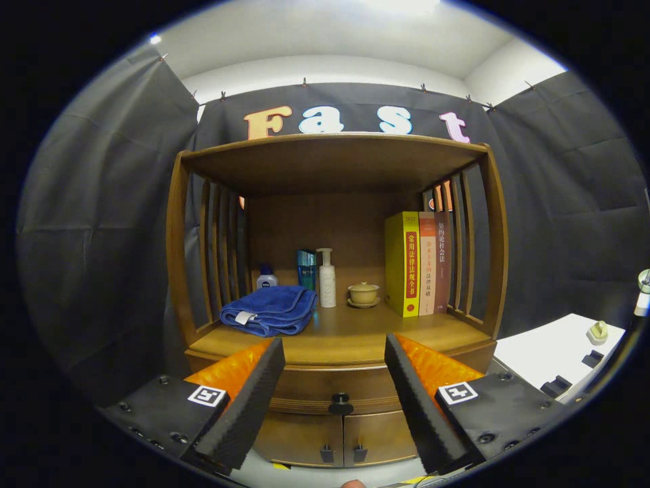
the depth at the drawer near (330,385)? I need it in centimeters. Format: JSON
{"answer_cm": 28.5}
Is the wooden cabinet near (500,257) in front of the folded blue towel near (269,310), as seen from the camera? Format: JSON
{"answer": true}
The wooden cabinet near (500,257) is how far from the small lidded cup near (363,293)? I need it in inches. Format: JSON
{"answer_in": 13.9}
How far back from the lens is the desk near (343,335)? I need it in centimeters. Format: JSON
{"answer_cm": 40.0}
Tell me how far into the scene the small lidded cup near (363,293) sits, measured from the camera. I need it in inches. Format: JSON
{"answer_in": 22.1}
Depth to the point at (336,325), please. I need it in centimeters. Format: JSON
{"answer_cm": 45.9}
